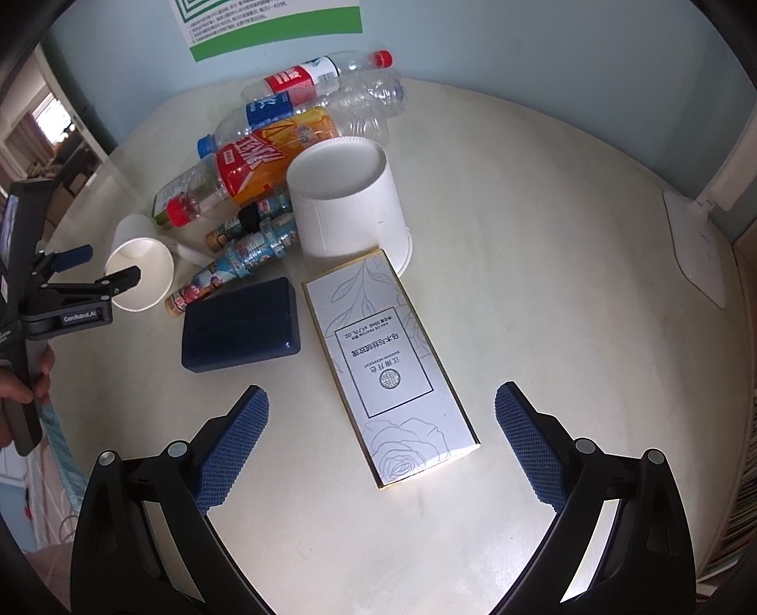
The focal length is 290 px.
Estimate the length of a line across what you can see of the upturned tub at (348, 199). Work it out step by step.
Actual span ≈ 5.5 cm
Edges: (296, 224), (399, 198)
Span in the image = √((399 − 296)² + (224 − 198)²) = 106 px
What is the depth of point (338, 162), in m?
0.130
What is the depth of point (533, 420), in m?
0.080
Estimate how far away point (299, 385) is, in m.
0.176
